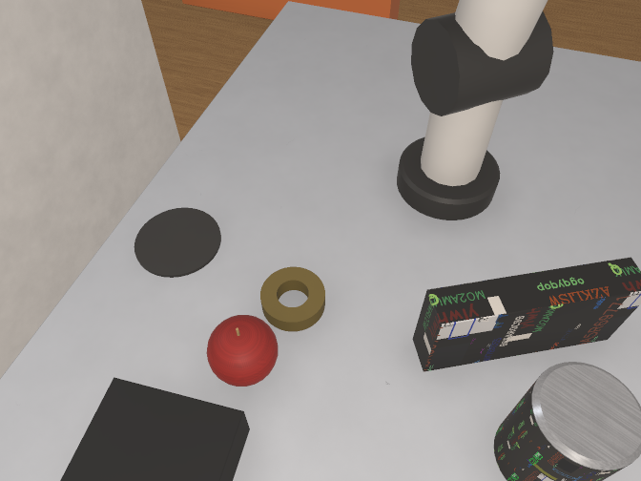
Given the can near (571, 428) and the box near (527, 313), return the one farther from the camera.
The box.

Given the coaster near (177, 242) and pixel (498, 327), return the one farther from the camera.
The coaster near (177, 242).

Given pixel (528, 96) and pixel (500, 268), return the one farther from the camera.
Pixel (528, 96).

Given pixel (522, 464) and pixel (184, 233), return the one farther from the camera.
Pixel (184, 233).

